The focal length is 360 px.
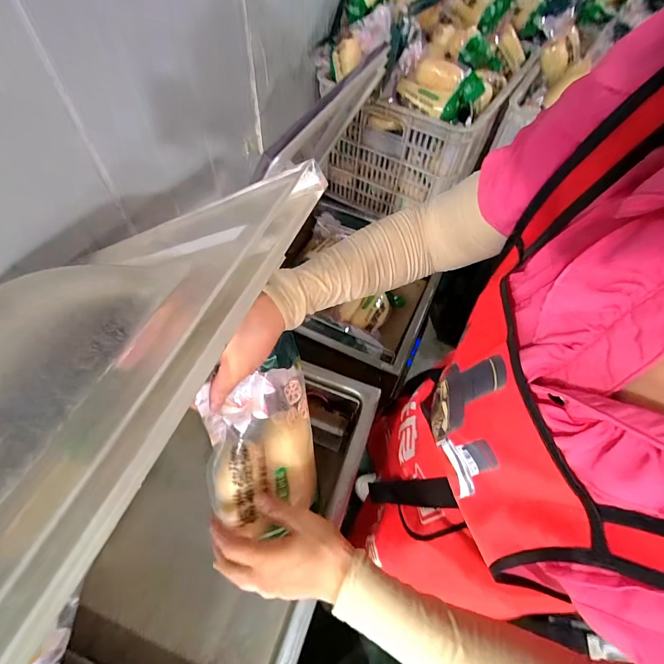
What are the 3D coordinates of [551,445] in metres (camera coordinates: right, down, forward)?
(0.132, 0.068, 0.216)

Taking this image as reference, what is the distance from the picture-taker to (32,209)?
50.5cm

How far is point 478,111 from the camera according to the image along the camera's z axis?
0.824 metres

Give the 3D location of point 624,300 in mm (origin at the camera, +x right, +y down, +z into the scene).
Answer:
(147, -16, 180)

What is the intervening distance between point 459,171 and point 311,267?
68.2 centimetres

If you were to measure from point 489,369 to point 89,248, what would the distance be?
63.7 centimetres

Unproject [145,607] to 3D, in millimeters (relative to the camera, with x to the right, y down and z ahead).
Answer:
(-214, 316, 411)

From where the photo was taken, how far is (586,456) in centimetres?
19.7

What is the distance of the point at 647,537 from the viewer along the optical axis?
0.571 ft

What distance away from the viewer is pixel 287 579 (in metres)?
0.327

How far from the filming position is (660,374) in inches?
6.74

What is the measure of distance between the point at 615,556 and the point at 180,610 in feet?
1.483

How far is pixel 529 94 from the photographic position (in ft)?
2.944

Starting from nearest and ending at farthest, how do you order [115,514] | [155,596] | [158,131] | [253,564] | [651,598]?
1. [115,514]
2. [651,598]
3. [253,564]
4. [155,596]
5. [158,131]

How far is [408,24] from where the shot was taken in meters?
0.731

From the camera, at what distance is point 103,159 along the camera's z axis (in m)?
0.580

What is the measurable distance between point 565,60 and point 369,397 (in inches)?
37.98

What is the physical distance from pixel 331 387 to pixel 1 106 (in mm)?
526

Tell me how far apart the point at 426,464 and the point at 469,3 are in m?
0.987

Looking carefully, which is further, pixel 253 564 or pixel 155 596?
pixel 155 596

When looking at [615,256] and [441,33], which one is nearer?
[615,256]

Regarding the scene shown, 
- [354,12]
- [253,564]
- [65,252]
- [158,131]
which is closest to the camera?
[253,564]

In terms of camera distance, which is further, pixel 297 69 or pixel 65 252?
pixel 297 69
